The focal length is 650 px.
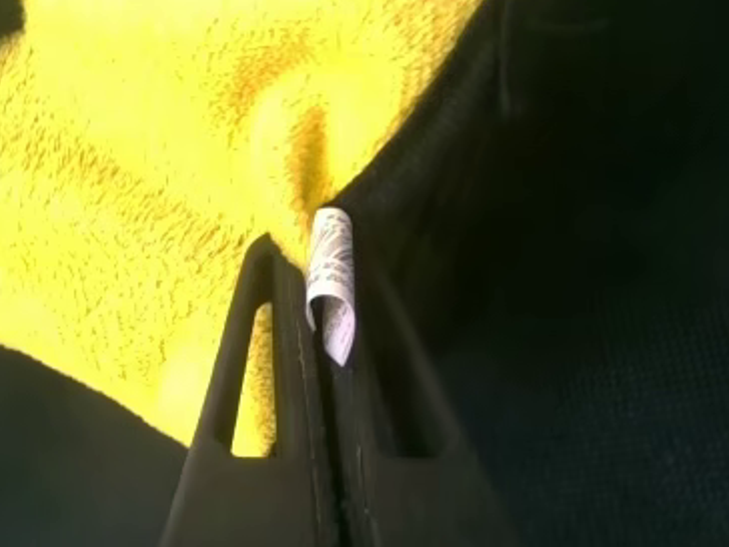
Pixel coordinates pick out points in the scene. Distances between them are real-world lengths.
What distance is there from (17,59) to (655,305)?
151 mm

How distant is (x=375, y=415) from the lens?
85 mm

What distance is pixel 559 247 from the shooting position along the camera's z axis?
16.8cm

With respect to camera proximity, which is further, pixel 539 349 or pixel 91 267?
pixel 539 349

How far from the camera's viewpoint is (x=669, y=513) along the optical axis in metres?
0.154

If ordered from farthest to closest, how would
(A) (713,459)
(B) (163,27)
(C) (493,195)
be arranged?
(C) (493,195), (A) (713,459), (B) (163,27)

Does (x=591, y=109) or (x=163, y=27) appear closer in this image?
(x=163, y=27)

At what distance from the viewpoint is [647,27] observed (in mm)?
163

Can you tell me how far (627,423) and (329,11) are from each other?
0.371 feet

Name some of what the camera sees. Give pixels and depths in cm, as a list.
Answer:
- cloth (107,135): 13.0 cm

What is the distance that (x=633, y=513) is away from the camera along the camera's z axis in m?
0.157

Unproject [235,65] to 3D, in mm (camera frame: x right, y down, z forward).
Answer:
(-24, -39, 120)

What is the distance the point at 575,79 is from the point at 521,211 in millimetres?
34

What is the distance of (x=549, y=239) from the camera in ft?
0.554

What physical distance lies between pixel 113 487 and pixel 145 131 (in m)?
0.155

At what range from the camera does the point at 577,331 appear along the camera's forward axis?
165 mm

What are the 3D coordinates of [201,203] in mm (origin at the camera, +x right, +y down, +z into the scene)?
(-33, -14, 128)

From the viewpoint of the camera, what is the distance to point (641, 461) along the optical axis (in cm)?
15.7
